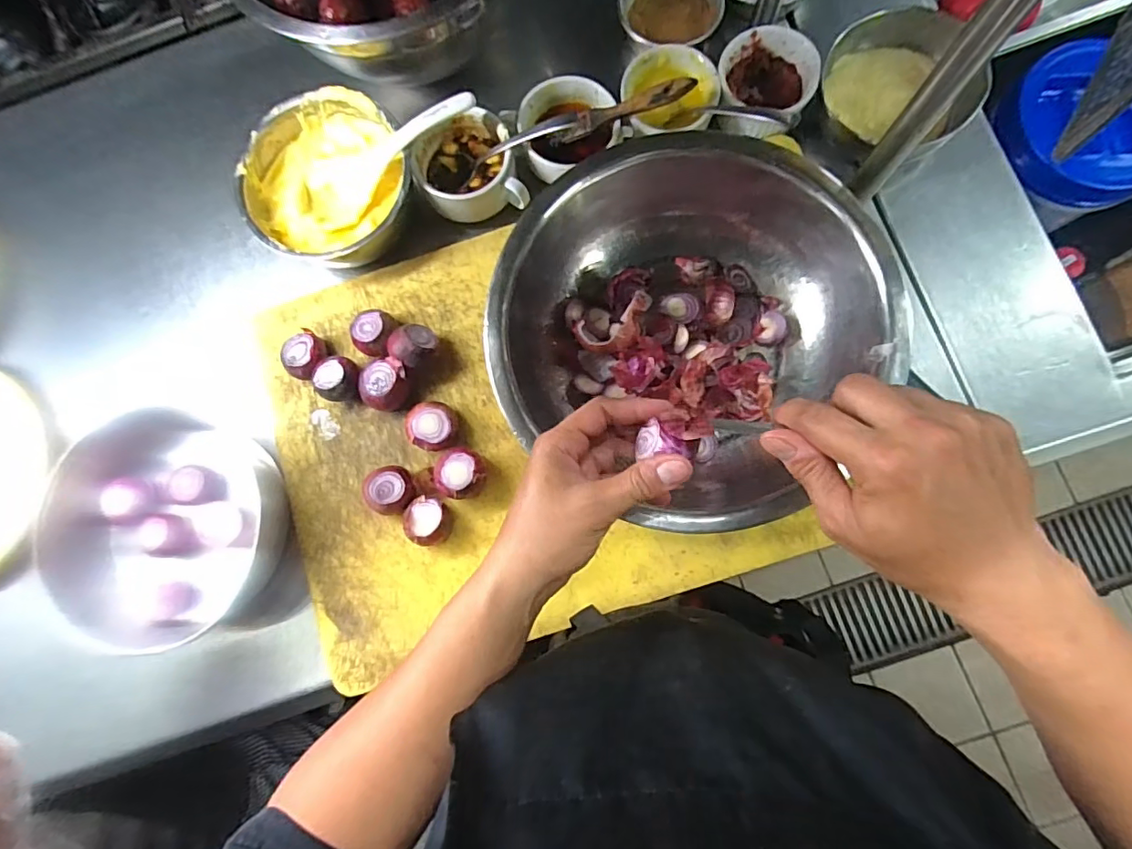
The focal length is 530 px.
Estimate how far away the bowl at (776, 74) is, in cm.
54.0
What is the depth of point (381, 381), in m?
0.495
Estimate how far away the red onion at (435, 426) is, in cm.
50.4
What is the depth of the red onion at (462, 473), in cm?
49.2
